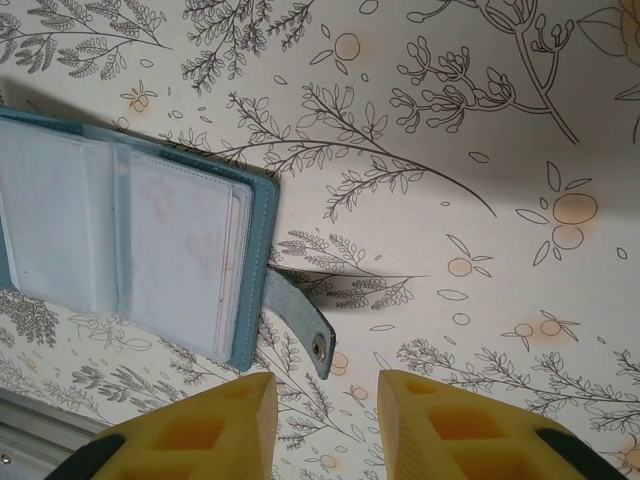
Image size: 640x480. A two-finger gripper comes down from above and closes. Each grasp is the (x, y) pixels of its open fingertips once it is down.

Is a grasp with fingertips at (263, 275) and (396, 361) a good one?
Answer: No

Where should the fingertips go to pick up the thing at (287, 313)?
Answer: [[315, 376], [344, 248]]

